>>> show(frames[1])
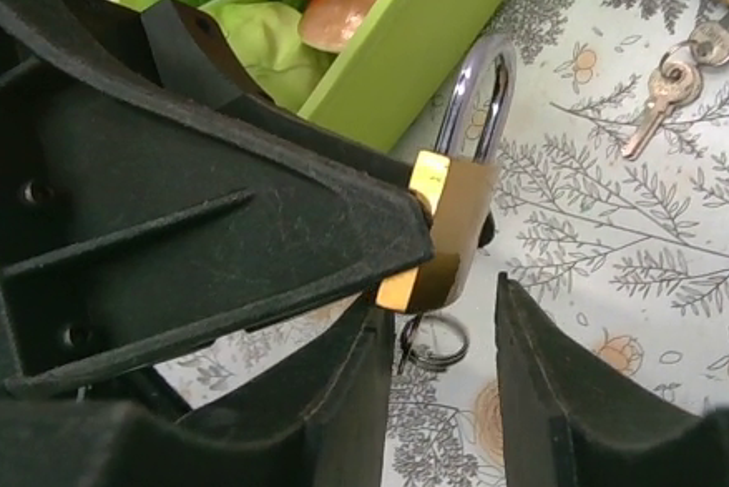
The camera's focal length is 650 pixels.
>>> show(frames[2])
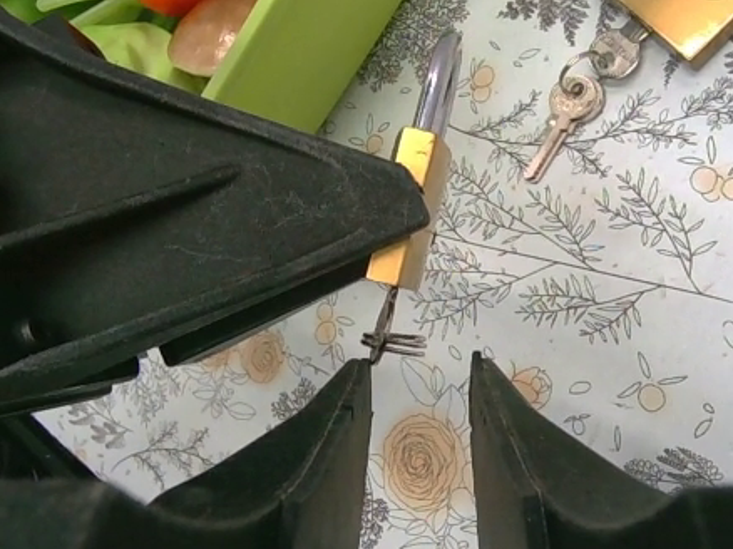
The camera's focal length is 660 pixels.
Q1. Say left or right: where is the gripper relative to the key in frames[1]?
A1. left

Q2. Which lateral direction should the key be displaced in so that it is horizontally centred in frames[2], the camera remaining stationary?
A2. left

